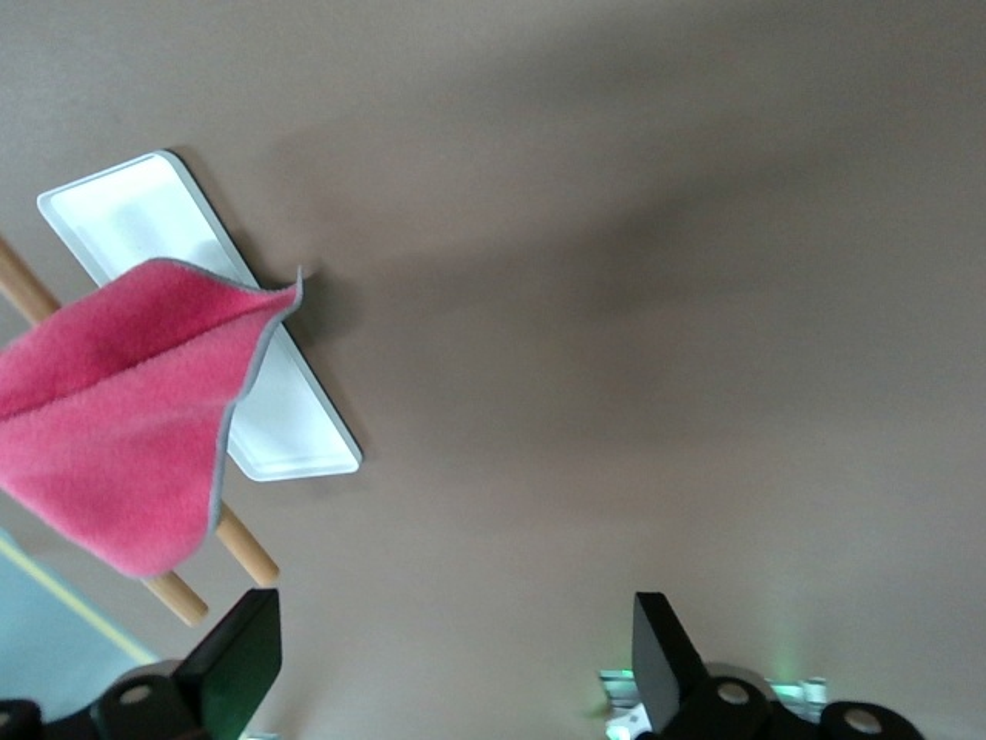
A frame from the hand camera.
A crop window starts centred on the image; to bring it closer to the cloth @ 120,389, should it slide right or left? Left
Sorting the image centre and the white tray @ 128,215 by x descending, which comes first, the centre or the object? The centre
